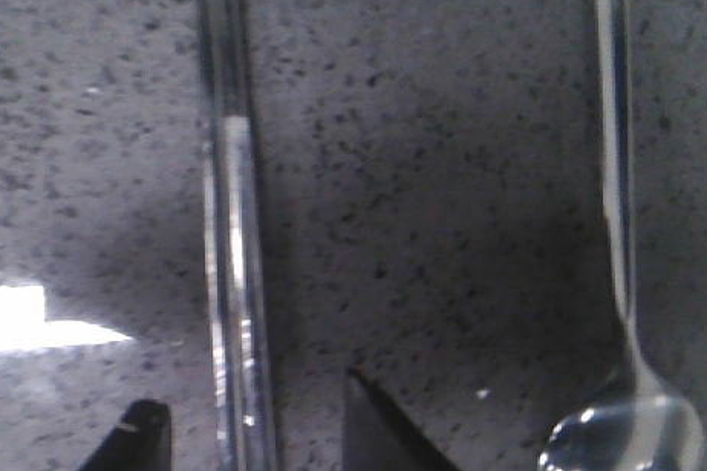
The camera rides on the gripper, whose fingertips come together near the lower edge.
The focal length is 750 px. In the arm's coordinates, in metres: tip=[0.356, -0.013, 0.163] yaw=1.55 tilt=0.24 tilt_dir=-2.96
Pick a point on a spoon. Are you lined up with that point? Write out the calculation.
Spoon: pixel (620, 462)
Where the gripper would land: (273, 360)
Gap right in the picture ≈ 0.078 m
Gap up in the picture ≈ -0.025 m
Picture right, in the arm's axes = (cos(yaw), sin(yaw)) = (cos(1.55), sin(1.55)) = (0.021, 1.000)
Picture up, in the arm's axes = (-sin(yaw), cos(yaw)) = (-1.000, 0.021)
Move = gap right × picture right + gap up × picture up = 0.078 × (0.021, 1.000) + (-0.025) × (-1.000, 0.021) = (0.027, 0.077) m
New position = tip + move = (0.356, -0.013) + (0.027, 0.077) = (0.383, 0.064) m
Distance to move = √(0.027² + 0.077²) = 0.082 m
Lined up (within 0.02 m)? 0.082 ≥ 0.02, so no
